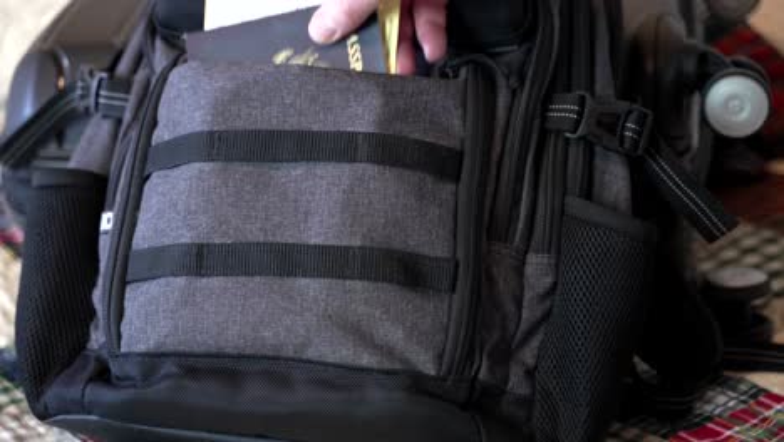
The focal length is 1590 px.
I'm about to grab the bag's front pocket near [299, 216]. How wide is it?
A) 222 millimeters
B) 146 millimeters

A

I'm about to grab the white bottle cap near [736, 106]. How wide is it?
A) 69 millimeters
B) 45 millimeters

B

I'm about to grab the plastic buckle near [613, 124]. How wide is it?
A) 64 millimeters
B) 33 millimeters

B

